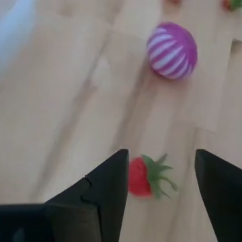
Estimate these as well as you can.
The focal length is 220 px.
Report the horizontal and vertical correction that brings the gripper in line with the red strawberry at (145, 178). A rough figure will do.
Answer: 9 mm to the left; 43 mm down.
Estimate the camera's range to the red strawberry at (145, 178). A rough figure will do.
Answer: Roughly 170 mm.
